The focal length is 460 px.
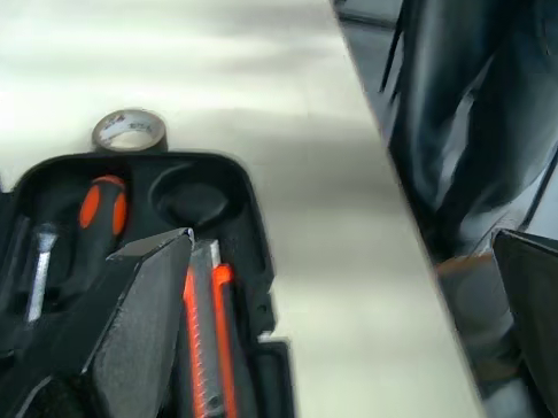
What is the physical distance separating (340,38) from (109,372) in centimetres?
51.3

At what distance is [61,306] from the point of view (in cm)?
23.1

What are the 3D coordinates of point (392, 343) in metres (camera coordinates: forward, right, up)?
(0.249, 0.064, -0.076)

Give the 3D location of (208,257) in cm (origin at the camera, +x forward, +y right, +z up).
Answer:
(25.8, -3.9, -2.8)

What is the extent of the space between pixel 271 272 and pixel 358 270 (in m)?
0.064

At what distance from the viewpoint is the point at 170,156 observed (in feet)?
0.966

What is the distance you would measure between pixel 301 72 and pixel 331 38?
100 millimetres

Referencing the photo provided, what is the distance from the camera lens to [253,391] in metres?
0.210

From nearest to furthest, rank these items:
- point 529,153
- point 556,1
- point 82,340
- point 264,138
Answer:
point 82,340 < point 264,138 < point 556,1 < point 529,153

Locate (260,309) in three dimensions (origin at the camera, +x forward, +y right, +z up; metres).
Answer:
(0.237, -0.010, -0.053)

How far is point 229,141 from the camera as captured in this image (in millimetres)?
360

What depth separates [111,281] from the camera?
0.240 feet

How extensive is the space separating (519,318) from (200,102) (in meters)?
0.344

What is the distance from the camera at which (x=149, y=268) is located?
79mm

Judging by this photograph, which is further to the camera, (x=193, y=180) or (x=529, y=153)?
(x=529, y=153)

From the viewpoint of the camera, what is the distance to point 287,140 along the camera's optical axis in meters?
0.367

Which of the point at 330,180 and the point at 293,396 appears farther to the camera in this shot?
the point at 330,180

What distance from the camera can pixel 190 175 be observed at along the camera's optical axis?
0.971ft

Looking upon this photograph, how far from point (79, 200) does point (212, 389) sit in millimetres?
147

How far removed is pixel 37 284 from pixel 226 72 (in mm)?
261

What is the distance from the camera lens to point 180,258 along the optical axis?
0.323ft

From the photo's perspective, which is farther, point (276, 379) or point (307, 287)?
point (307, 287)

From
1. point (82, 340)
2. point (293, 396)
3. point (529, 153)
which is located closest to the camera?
point (82, 340)
